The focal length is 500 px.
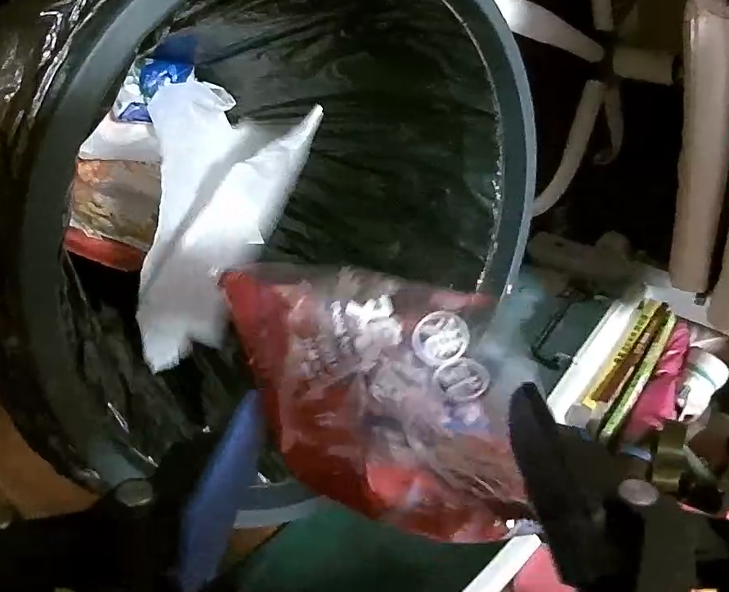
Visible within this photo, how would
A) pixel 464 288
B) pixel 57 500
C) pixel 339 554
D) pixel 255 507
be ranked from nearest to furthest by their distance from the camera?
1. pixel 255 507
2. pixel 464 288
3. pixel 57 500
4. pixel 339 554

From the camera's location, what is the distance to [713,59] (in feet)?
1.081

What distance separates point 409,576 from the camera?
1.967ft

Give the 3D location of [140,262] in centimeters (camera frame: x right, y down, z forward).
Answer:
(-14.8, -2.1, 31.0)

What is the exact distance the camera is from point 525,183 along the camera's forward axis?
0.915ft

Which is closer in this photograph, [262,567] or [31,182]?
[31,182]

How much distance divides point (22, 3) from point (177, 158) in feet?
0.647

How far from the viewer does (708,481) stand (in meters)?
0.586

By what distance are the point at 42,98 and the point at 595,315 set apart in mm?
779

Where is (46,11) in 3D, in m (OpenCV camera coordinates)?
(-0.100, -0.086, 0.114)

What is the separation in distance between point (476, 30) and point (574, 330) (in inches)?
24.00

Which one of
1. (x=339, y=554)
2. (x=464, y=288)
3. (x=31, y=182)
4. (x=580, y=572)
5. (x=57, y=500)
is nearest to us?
(x=580, y=572)

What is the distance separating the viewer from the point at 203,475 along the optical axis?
94mm

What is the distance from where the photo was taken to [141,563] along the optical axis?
0.071m

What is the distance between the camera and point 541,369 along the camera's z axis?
0.705 meters

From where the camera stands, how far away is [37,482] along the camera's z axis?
433 millimetres

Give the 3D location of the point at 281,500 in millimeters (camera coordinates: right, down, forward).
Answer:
(-40, 98, 225)

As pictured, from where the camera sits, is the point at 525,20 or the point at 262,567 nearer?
the point at 525,20

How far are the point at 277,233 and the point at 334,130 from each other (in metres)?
0.102

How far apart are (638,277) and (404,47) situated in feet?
2.302

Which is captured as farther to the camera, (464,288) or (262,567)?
(262,567)

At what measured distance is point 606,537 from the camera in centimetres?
7.6

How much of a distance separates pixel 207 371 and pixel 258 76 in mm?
220
